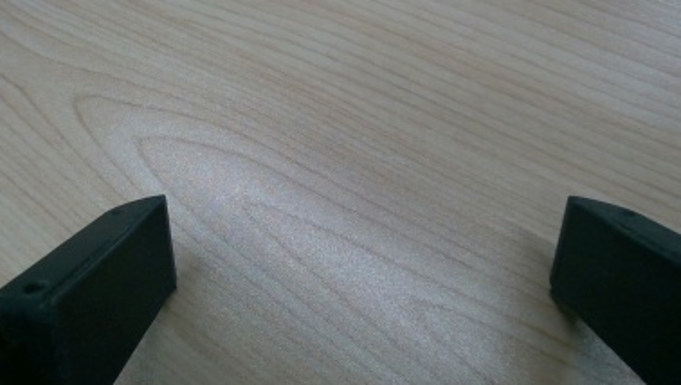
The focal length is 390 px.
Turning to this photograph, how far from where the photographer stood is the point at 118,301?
0.064 m

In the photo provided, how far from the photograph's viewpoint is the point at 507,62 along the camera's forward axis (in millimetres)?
128

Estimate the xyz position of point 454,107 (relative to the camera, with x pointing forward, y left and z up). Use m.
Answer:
(0.120, -0.035, 0.026)

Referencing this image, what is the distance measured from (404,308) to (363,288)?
11 millimetres

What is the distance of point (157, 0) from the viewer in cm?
13.8

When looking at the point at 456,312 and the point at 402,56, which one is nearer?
the point at 456,312

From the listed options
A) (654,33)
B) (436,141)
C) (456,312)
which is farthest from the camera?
(654,33)

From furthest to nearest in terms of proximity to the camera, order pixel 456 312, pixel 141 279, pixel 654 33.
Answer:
pixel 654 33 > pixel 456 312 > pixel 141 279

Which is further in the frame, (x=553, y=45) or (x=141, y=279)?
(x=553, y=45)

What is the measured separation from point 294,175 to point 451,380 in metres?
0.063

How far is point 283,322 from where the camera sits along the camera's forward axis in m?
0.092

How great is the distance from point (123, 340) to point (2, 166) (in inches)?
3.12

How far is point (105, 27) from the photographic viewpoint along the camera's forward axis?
0.431 ft

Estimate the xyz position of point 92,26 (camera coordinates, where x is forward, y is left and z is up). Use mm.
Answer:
(132, 87, 58)

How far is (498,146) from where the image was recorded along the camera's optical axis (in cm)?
11.4

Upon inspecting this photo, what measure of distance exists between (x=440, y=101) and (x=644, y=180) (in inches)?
2.35

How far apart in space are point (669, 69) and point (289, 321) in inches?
5.59

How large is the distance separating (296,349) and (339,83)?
7.8cm

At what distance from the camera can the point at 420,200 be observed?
0.349 ft

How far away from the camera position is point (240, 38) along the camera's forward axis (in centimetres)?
13.0

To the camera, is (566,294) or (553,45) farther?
(553,45)

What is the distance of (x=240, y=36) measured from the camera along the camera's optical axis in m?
0.131

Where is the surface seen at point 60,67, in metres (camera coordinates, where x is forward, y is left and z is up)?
(0.124, 0.092, 0.041)
